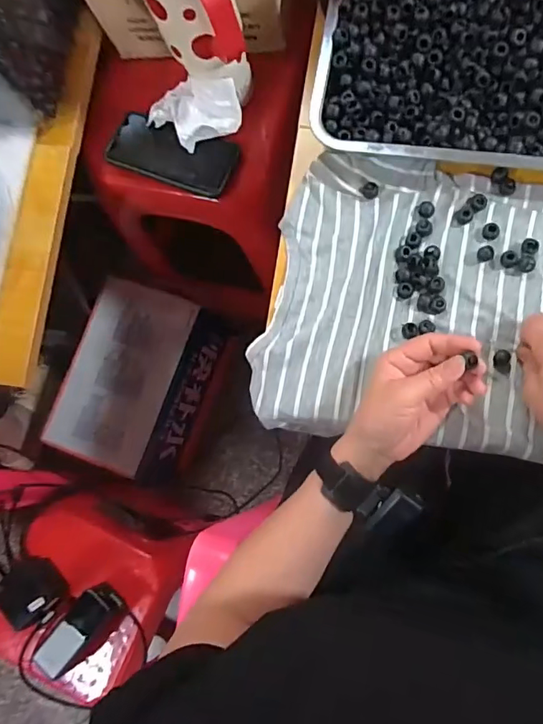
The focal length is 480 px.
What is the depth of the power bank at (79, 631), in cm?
68.9
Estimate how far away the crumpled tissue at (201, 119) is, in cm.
57.0
